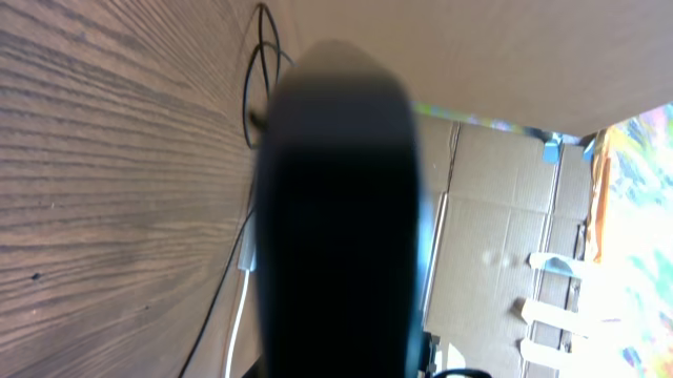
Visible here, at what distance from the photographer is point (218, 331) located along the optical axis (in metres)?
0.518

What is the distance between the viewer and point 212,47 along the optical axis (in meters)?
0.321

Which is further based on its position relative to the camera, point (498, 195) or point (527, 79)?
point (498, 195)

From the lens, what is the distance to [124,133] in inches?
8.60

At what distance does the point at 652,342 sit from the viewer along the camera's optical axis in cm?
97.6

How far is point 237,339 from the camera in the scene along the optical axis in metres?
0.641

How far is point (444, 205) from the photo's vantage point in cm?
99.1

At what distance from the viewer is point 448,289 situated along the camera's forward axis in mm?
981

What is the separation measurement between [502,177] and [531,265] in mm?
264

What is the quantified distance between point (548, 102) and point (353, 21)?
49.0 centimetres

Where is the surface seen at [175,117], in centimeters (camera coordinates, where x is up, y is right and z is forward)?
(5.9, -13.3, 27.8)

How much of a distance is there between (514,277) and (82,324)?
3.373 feet

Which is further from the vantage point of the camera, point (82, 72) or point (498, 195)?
point (498, 195)

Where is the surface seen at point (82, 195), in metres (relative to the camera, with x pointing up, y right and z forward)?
(-0.004, -0.146, 0.193)

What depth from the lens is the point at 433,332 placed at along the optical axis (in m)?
0.976

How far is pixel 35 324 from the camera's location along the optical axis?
0.585 feet

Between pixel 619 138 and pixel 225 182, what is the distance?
44.78 inches

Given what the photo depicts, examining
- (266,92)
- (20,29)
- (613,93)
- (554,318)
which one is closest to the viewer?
(20,29)

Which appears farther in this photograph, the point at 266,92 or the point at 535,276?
the point at 535,276

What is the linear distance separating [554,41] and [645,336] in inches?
37.30

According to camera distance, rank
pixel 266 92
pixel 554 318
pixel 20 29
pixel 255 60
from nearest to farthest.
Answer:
pixel 20 29 → pixel 255 60 → pixel 266 92 → pixel 554 318

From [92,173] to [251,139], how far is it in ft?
1.013

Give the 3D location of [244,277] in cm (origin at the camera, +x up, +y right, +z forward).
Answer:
(-15.8, -16.6, 61.0)
